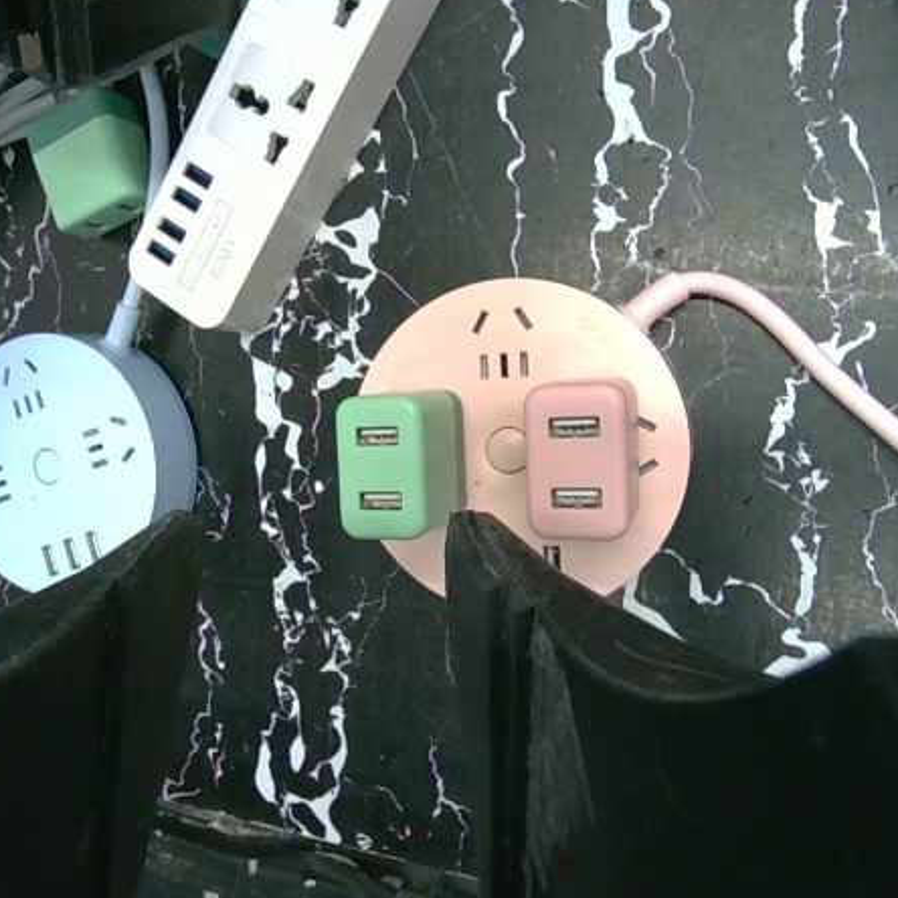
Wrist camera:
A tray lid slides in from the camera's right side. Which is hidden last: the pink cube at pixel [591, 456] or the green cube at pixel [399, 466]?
the green cube

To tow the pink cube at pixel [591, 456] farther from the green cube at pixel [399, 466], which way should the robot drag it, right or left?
right

